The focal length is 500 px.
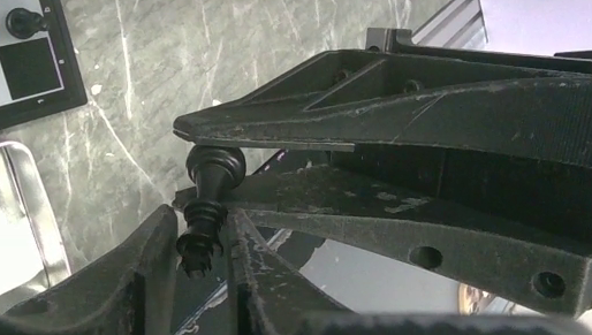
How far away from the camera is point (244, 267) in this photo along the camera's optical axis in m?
0.094

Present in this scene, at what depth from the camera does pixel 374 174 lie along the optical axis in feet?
0.638

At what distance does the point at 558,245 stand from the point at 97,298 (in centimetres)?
12.8

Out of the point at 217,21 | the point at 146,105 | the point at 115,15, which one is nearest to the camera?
the point at 115,15

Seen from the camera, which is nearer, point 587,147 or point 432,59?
point 587,147

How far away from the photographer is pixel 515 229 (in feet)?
0.515

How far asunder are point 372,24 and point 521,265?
0.445 metres

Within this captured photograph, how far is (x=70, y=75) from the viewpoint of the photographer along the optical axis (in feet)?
0.964

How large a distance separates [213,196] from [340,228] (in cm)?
4.1

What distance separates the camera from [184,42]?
0.375m

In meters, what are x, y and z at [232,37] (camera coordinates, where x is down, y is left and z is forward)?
(-0.109, 0.054, 0.410)

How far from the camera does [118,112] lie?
1.107ft

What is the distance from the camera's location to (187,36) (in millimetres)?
376

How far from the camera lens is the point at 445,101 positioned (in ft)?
0.482

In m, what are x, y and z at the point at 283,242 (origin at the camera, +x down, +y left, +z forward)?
(0.070, 0.013, 0.471)

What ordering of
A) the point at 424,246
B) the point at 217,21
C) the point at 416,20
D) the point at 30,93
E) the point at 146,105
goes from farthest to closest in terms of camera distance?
the point at 416,20, the point at 217,21, the point at 146,105, the point at 30,93, the point at 424,246

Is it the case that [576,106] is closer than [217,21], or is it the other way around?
[576,106]

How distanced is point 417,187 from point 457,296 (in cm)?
61.7

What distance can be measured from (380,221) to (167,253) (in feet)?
0.229

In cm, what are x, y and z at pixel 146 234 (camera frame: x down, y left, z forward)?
(1.5, 3.4, 11.0)

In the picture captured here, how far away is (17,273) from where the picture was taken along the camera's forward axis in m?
0.293

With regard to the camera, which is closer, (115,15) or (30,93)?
(30,93)

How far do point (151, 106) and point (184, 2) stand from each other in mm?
86
